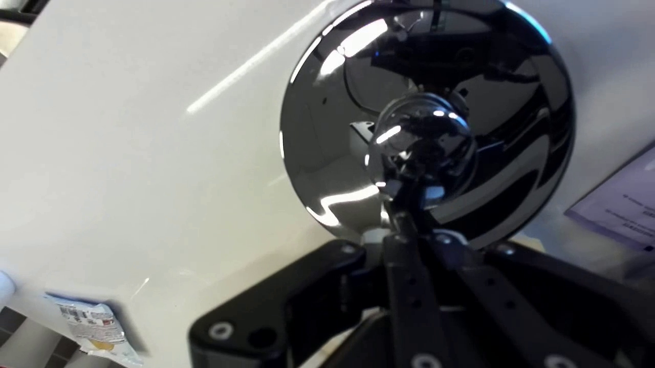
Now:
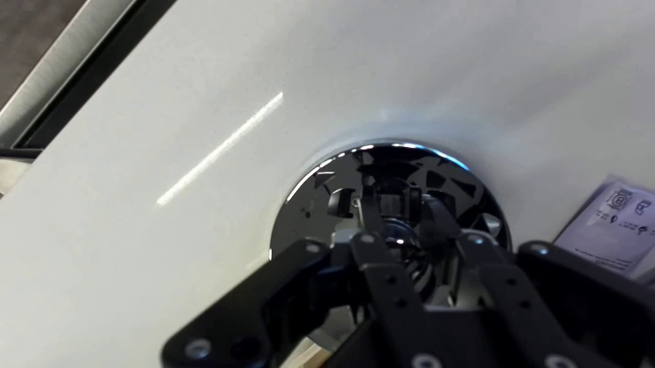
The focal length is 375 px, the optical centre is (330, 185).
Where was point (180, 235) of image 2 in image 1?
[190, 125]
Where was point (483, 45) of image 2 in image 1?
out of view
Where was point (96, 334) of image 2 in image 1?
[109, 217]
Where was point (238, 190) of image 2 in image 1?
[253, 81]
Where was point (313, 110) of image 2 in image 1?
out of view
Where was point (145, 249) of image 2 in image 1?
[154, 136]
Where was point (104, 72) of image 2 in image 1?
out of view
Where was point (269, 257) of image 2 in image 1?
[282, 162]
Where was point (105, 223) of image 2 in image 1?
[113, 102]
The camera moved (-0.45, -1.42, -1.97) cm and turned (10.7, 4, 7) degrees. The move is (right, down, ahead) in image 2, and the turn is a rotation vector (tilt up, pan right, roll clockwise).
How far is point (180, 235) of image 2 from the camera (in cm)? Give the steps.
Match in image 1: (190, 125)
Lens distortion: small
Without the rotation = (190, 125) rotated by (-10.7, -4, -7) degrees = (158, 214)
Shift in x = 158 - 180 = -22 px
Pixels from centre = 158 - 330 = -172 px
Depth = (focal length * move right - pixels from centre * move ahead) / shift = (375 * (-0.45) - (-172) * (-1.97)) / (-22) = (-168.75 - 338.84) / (-22) = -507.59 / (-22) = 23.1 cm
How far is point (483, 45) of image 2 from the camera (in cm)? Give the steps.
Match in image 1: out of view, so can't triangulate
Estimated depth: about 18.1 cm
